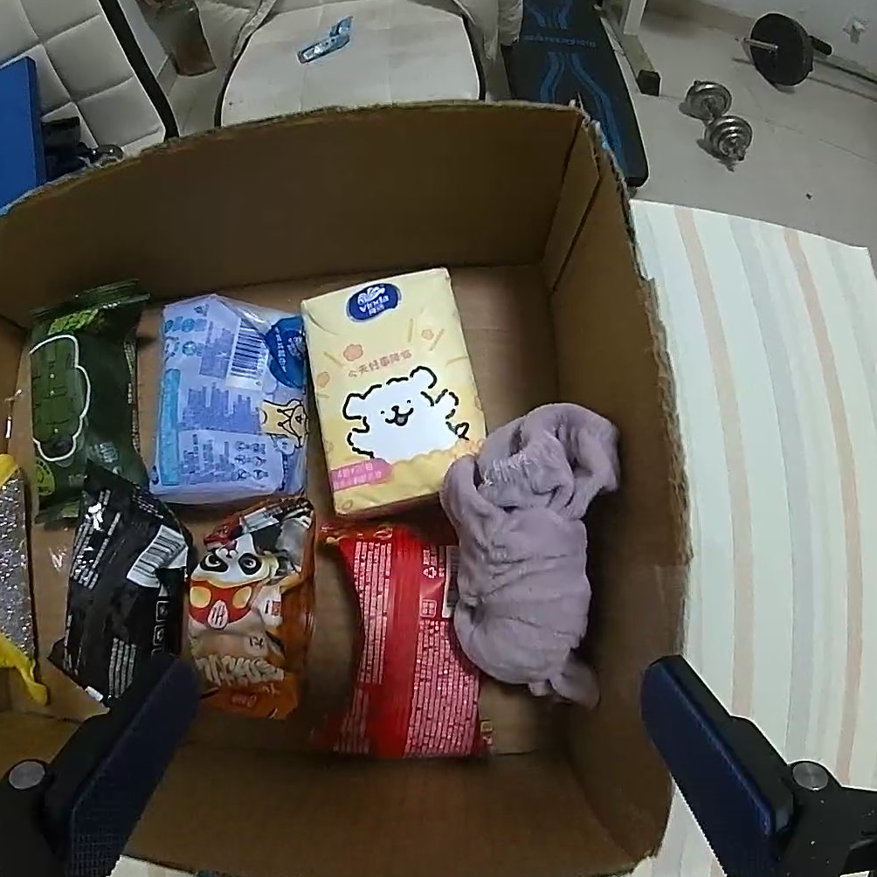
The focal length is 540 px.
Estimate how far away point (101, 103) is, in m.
0.567
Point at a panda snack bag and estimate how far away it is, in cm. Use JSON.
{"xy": [251, 611], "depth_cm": 19.3}
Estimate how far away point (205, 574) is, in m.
0.208
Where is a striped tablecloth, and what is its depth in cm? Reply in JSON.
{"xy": [788, 437], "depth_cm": 24.6}
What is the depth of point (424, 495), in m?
0.189
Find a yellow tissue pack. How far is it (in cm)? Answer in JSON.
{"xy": [390, 393], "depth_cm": 19.2}
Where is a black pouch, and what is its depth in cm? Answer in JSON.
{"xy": [120, 585], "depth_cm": 20.7}
